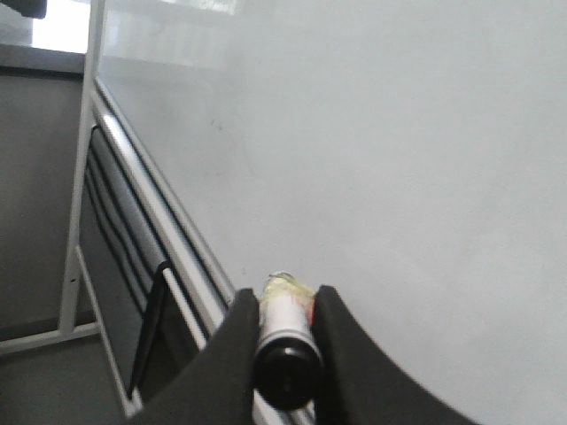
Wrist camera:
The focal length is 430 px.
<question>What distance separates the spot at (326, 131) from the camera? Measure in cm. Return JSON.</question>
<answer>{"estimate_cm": 30.7}</answer>
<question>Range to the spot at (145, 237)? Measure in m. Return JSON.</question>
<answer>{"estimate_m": 0.619}</answer>
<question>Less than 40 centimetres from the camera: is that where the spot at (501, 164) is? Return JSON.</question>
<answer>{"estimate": true}</answer>
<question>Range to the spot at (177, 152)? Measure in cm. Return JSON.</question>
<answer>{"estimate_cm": 51.8}</answer>
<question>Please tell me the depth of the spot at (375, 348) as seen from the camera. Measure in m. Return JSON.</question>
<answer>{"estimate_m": 0.083}</answer>
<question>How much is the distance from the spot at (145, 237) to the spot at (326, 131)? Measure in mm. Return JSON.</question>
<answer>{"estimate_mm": 400}</answer>
